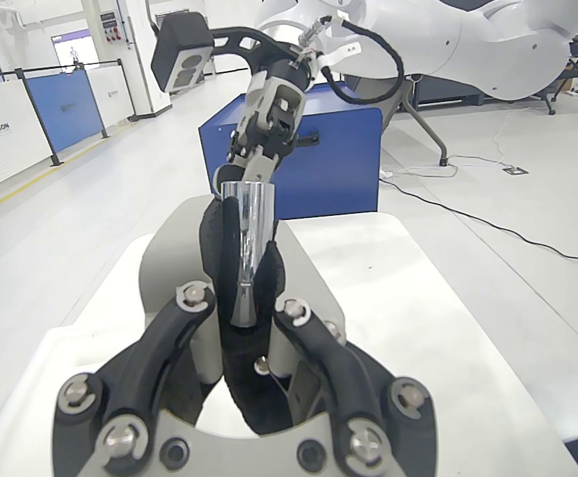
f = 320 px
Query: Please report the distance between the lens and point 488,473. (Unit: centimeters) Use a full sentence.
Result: Point 488,473 is at a depth of 29.6 centimeters.
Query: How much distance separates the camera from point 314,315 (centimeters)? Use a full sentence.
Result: Point 314,315 lies at roughly 8.9 centimeters from the camera.
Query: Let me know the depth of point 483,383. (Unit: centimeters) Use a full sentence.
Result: The picture puts point 483,383 at a depth of 37.5 centimeters.
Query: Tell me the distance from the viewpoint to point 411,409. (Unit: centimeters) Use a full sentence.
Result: Point 411,409 lies at roughly 7.5 centimeters from the camera.
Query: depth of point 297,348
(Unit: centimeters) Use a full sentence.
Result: The camera sees point 297,348 at a depth of 8.2 centimeters.
